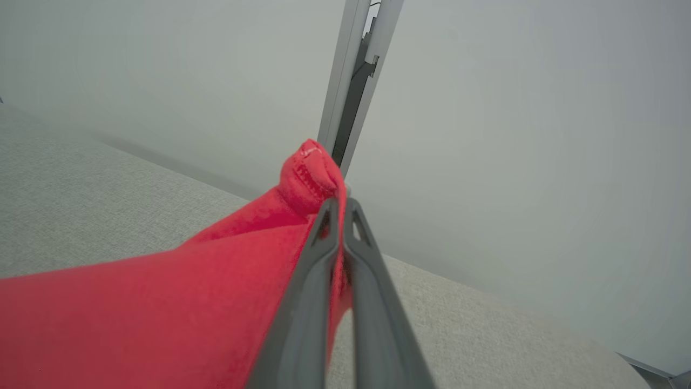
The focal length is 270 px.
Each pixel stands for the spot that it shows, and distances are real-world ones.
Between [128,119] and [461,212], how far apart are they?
84.9 centimetres

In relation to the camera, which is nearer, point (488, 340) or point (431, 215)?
point (488, 340)

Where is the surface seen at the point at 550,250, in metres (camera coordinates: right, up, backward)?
(0.440, -0.080, -0.568)

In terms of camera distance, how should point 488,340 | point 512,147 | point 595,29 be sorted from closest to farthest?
point 488,340 < point 595,29 < point 512,147

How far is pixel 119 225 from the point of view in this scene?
0.23 meters

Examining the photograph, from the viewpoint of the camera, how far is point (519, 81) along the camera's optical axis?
0.42 m

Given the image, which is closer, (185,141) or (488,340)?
(488,340)

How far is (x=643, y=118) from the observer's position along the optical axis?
0.39 m

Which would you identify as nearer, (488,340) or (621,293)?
(488,340)

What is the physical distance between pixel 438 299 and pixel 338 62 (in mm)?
420

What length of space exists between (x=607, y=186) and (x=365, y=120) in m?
0.46

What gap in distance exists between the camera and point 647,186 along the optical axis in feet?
1.46

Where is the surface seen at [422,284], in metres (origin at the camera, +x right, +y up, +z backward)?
(0.075, -0.070, -0.263)

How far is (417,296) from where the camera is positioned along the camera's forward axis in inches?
9.83

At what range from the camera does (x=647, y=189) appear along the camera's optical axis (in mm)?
447

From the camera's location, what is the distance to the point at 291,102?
1.728 ft

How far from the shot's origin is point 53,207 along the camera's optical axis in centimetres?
22.7

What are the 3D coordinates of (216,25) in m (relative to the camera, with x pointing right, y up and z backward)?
(-0.243, 0.349, -0.481)

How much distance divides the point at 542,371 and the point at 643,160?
45.1 centimetres

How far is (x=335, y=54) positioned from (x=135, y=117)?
0.55m

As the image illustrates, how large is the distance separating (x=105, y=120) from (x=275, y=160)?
50.4 cm

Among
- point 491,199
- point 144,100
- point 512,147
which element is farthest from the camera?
point 144,100

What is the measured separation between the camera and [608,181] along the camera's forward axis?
0.46 metres
